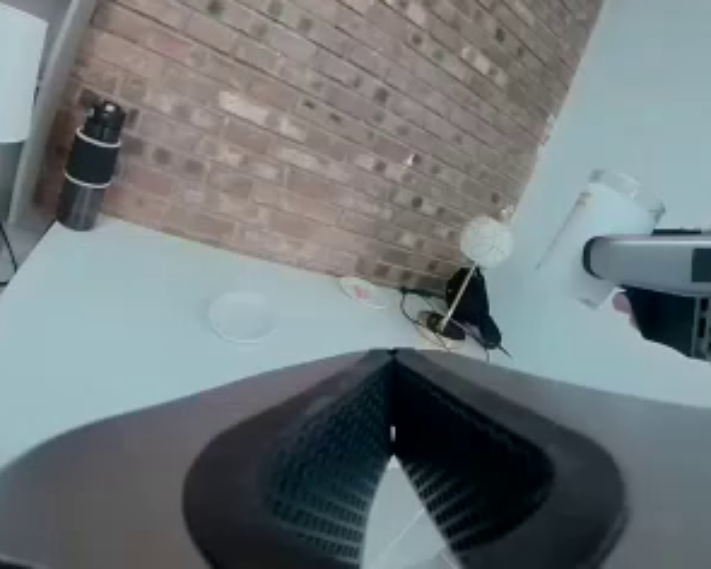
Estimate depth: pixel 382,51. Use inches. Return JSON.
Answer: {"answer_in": 30.7}
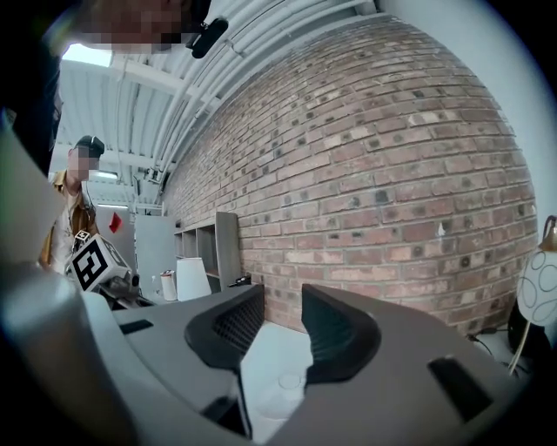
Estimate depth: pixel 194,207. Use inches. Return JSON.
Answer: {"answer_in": 46.4}
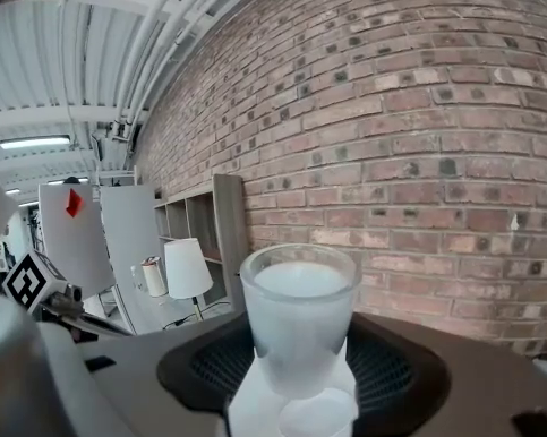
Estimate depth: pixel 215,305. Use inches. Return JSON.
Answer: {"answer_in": 31.3}
